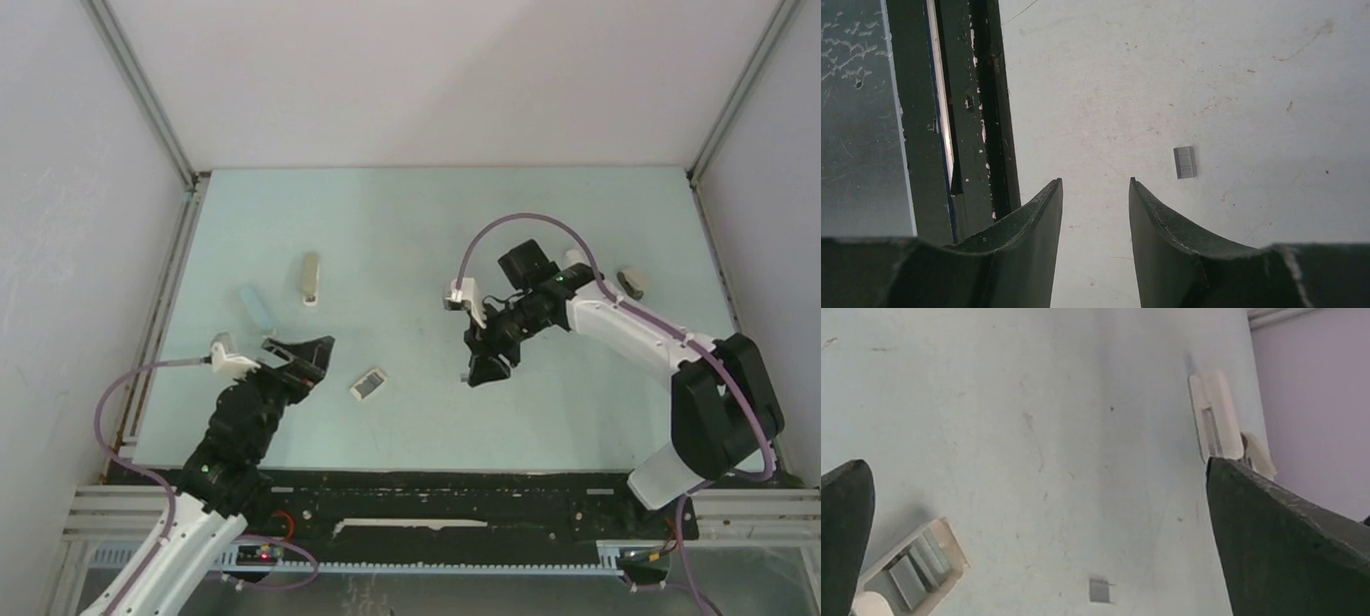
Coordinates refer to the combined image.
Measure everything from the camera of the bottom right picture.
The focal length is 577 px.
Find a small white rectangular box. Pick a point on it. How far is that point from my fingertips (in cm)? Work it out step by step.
Where the fingertips would meet: at (1038, 472), depth ≈ 14.9 cm
Small white rectangular box: at (911, 579), depth ≈ 26.6 cm
Ahead = object depth - fingertip depth = 26.6 - 14.9 = 11.7 cm
Right of the fingertips ≈ -6.0 cm
Down from the fingertips ≈ 6.4 cm
Straight-line distance = sqrt(ahead^2 + right^2 + down^2) = sqrt(11.7^2 + (-6.0)^2 + 6.4^2) = 14.6 cm
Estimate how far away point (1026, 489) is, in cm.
36.6
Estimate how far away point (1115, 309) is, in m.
0.54
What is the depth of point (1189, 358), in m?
0.69
